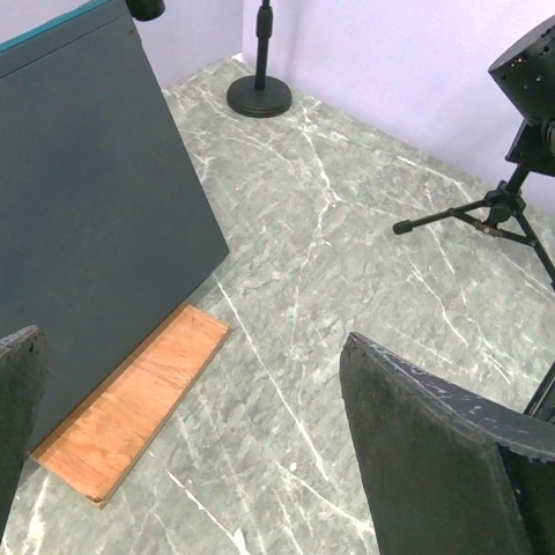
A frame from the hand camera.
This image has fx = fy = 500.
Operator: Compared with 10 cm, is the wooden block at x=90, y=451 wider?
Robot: Nope.
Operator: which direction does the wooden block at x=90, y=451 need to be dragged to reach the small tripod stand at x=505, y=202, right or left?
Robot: Right.
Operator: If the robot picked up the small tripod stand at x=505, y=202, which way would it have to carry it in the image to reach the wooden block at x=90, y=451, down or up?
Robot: Down.
